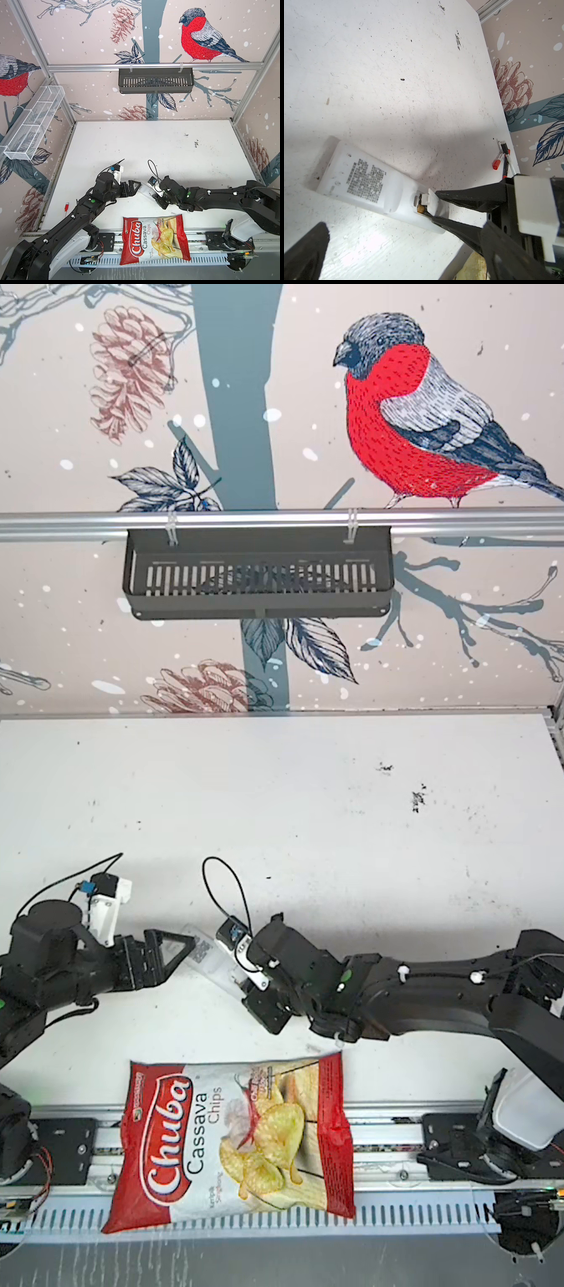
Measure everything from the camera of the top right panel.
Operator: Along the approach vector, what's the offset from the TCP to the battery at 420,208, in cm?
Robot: 7.5
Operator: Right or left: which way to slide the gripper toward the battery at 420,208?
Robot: right
